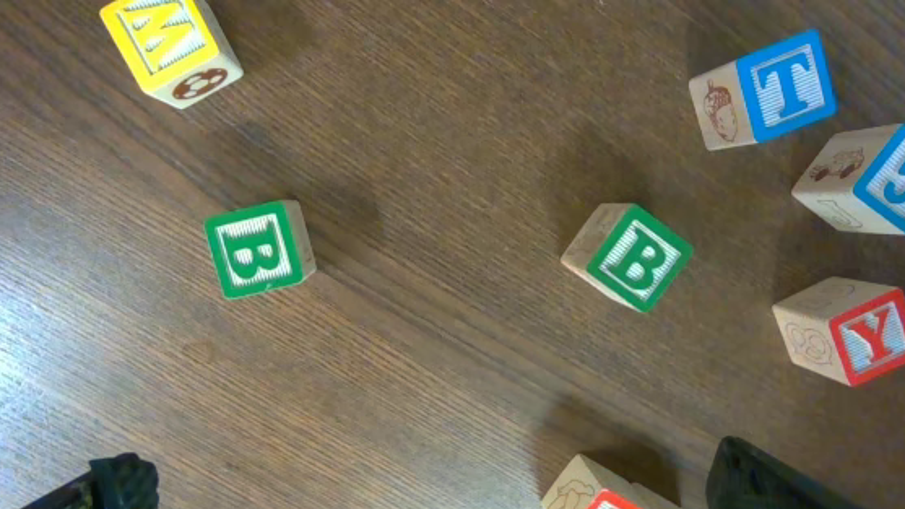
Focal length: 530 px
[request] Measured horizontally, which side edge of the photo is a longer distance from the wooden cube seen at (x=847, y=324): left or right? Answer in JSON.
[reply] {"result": "left"}
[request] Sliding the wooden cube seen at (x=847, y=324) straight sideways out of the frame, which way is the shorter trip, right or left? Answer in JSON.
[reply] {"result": "right"}
